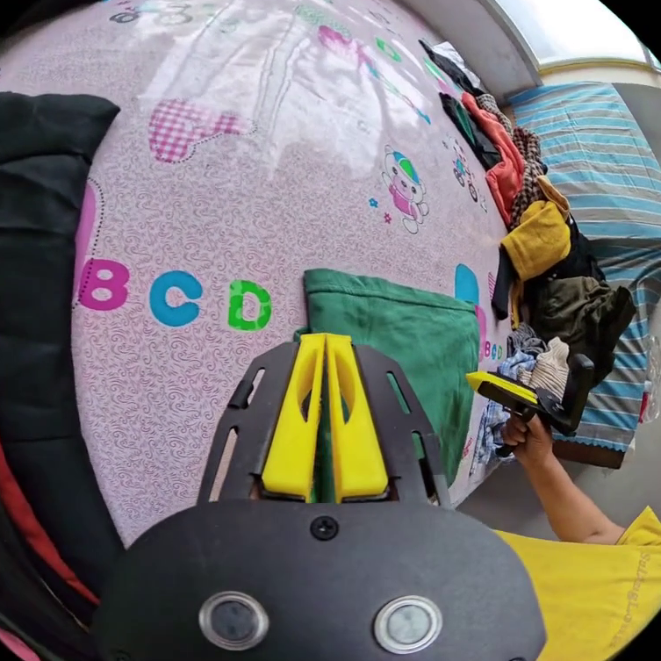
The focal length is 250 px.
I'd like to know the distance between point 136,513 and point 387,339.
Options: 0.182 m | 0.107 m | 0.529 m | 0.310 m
0.310 m
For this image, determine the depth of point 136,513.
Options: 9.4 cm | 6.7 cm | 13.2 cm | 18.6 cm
13.2 cm
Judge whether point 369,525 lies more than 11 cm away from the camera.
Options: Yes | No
No
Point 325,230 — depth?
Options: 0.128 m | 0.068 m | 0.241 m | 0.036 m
0.241 m
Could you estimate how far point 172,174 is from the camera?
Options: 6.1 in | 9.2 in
6.1 in
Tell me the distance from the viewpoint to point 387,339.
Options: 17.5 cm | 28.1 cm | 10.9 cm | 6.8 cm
28.1 cm
